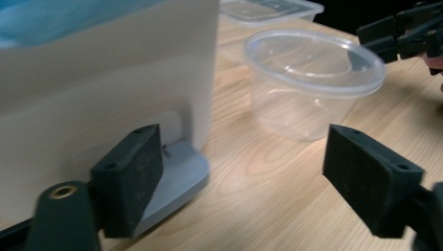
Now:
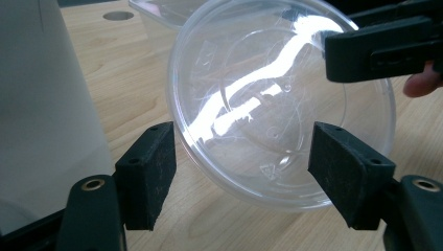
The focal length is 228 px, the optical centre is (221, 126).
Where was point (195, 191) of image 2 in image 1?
[260, 143]
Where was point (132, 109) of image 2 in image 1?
hidden
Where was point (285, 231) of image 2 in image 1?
hidden
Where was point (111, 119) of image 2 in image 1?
hidden
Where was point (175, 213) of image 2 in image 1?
[248, 154]
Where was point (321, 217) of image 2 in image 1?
hidden
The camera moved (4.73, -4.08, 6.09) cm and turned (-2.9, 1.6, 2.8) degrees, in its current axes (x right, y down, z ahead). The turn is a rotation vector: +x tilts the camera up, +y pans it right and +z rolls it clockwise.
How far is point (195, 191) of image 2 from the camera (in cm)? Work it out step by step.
In image 1: (260, 143)
Lens distortion: small
With the camera's turn undone = (260, 143) rotated by (2.9, -1.6, -2.8) degrees = (254, 130)
Shift in y = 130 - 191 = -61 px
Pixels from centre = 130 - 126 = 4 px
Depth = (focal length * move down - pixels from centre * move ahead) / shift = (228 * (-4.08) - 4 * 6.09) / (-61) = (-930.24 - 24.36) / (-61) = -954.6 / (-61) = 15.6 cm
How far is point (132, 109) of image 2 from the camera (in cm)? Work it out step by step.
In image 1: hidden, so can't triangulate
Estimated depth ≈ 21.0 cm
